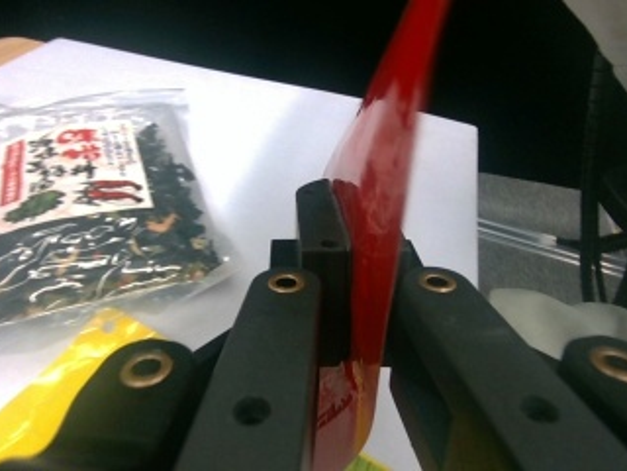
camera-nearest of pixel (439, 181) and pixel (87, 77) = pixel (439, 181)
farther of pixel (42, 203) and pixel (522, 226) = pixel (522, 226)
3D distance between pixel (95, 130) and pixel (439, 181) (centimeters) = 29.5
